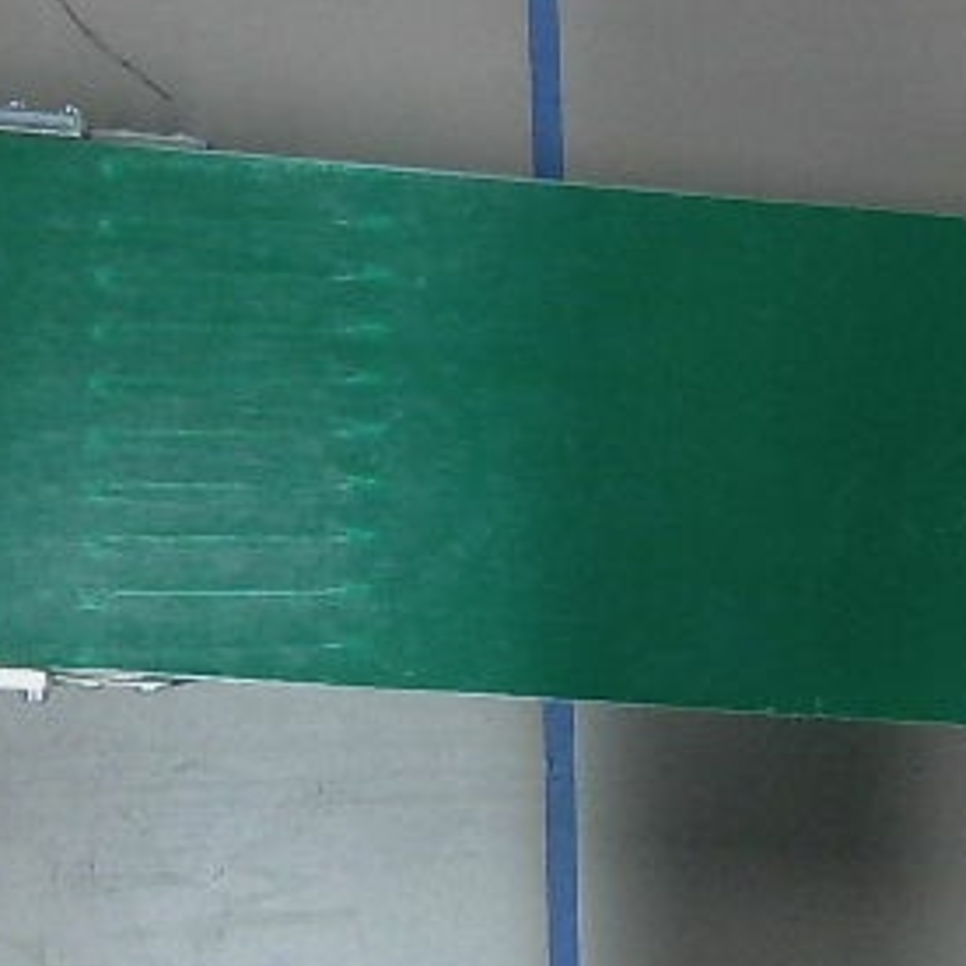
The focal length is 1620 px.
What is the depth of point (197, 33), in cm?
52.4
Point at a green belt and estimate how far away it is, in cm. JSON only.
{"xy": [141, 407], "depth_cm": 45.7}
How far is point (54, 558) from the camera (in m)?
0.454
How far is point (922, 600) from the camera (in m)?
0.476
